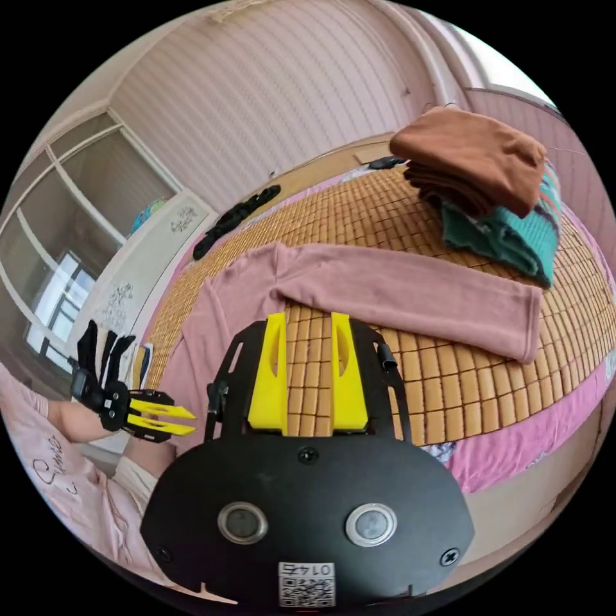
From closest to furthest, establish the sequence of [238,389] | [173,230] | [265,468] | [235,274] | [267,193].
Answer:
[265,468], [238,389], [235,274], [267,193], [173,230]

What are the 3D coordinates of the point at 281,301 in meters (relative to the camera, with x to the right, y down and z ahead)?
(-0.060, -0.025, 0.379)

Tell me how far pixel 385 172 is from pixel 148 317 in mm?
1693

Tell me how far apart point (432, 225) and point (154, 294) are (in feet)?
5.574

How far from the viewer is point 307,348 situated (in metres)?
0.298

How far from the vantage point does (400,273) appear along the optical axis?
27.5 cm

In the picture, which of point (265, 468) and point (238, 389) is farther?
point (238, 389)

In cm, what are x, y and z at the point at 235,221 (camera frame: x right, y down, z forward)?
(-46.3, -57.3, 98.4)

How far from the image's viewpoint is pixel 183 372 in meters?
0.430

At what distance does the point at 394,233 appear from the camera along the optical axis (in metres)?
0.329

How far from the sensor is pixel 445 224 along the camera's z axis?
0.241 m

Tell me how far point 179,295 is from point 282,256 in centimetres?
78.7

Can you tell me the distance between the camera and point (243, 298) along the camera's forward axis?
1.540ft

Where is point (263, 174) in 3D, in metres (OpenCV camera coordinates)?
(-0.449, -1.357, 1.421)

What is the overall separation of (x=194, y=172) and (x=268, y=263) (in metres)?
1.929

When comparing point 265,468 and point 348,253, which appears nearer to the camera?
point 265,468

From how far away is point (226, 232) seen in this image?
1.013 metres

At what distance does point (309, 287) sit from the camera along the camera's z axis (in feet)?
1.168

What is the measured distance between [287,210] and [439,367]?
769 millimetres

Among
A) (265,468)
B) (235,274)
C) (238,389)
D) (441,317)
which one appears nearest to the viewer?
(265,468)

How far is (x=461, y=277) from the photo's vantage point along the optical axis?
212mm

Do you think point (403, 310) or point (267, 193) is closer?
point (403, 310)

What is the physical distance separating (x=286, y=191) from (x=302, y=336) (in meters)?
0.971
